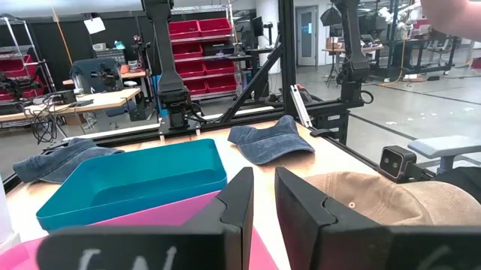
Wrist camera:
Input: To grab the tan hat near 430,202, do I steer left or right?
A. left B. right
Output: B
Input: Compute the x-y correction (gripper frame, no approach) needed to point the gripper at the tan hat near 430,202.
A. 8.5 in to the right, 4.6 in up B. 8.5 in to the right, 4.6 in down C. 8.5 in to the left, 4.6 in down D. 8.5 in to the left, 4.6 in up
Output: B
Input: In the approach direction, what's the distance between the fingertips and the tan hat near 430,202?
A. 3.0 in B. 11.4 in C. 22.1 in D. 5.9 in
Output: D
